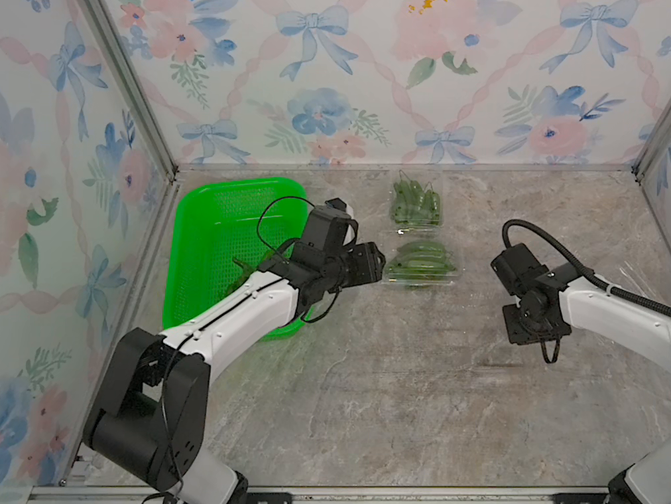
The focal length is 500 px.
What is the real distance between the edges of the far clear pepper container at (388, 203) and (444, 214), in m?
0.13
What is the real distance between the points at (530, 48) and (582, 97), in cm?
18.6
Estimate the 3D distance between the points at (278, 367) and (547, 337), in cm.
47.9
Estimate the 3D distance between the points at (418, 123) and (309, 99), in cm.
26.0
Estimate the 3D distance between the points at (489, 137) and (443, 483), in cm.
76.6
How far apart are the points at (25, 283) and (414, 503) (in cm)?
69.4
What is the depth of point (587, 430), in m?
0.85
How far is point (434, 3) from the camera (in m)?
0.95
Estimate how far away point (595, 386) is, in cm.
89.5
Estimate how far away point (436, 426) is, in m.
0.85
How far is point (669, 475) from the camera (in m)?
0.58
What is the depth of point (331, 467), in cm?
81.0
